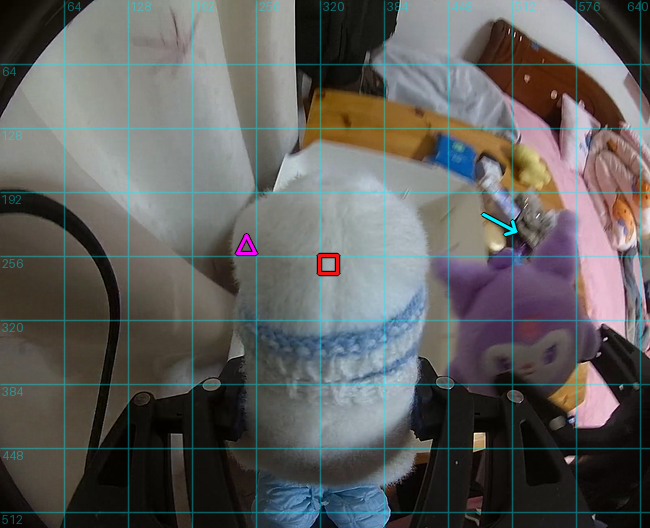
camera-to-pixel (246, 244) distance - 0.06 m
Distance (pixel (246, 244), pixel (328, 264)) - 0.02 m
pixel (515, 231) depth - 0.34 m
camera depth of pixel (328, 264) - 0.05 m
